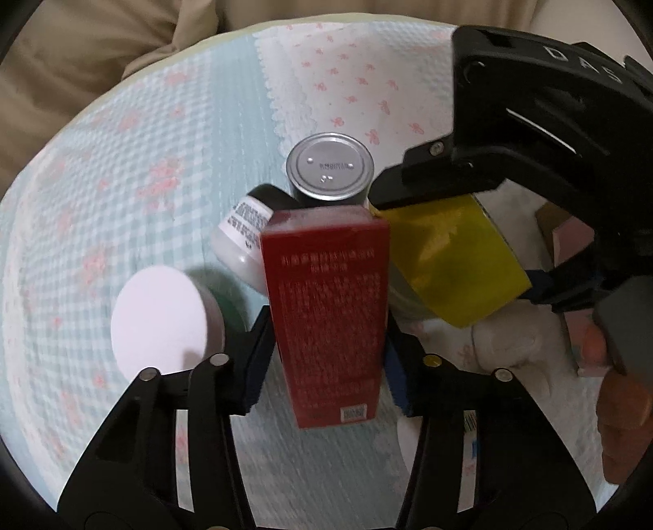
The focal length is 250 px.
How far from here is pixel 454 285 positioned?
0.318ft

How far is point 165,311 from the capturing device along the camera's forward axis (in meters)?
0.100

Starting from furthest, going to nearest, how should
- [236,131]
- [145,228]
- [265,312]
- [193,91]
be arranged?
[193,91] > [236,131] > [145,228] > [265,312]

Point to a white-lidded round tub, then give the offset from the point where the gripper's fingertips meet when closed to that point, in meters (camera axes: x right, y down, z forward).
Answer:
(163, 322), offset (-0.077, 0.000, -0.032)

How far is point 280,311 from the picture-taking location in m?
0.083

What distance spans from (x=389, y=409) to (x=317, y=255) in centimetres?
11.4

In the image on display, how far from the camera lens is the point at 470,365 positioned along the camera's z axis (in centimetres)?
13.5

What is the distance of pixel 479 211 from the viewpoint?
0.262 feet

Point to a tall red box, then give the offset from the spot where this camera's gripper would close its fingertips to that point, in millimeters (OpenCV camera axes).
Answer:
[327, 310], offset (0, -14, -46)

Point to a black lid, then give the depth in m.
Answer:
(273, 195), 0.127 m

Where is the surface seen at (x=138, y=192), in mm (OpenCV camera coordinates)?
(-172, -53, 179)

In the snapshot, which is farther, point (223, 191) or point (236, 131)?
point (236, 131)

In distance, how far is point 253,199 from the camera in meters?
0.124

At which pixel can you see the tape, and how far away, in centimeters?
[453, 261], 9.2 centimeters

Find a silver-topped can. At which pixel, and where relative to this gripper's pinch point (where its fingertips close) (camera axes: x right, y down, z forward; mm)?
(329,167), offset (2, -83, 10)

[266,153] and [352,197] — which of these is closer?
[352,197]

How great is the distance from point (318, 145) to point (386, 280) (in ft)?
0.331

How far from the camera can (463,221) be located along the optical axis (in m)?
0.084

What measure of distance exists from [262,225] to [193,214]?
8.9cm

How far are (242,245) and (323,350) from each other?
0.202 feet

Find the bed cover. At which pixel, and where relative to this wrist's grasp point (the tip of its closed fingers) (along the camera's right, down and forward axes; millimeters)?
(123, 184), offset (-202, -101, 52)

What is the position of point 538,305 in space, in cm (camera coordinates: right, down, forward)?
(16.7, 4.3, 14.1)

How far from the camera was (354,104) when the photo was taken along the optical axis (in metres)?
0.209
